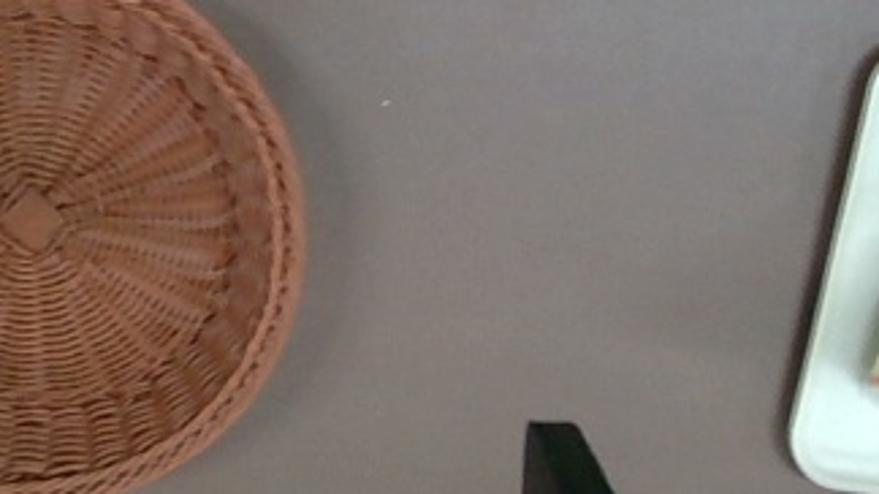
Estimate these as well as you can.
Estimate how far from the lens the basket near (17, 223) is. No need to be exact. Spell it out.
Fifty-seven centimetres
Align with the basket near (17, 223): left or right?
Left
